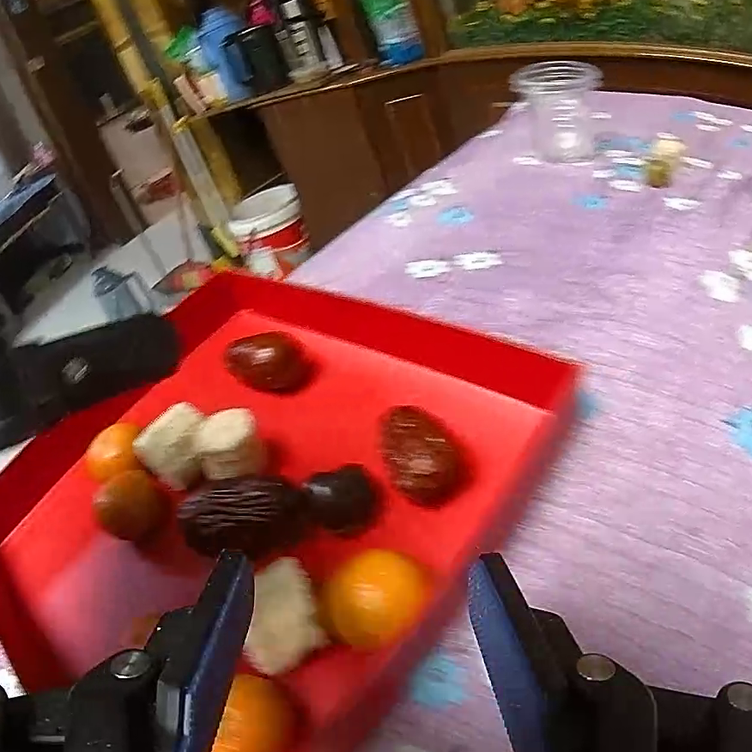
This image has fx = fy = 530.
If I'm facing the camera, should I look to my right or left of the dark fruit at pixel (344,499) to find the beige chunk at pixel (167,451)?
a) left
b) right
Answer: b)
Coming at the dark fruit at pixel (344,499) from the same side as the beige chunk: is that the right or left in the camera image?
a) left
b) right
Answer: a)
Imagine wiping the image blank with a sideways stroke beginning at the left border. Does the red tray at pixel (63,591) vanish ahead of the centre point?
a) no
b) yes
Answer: b)
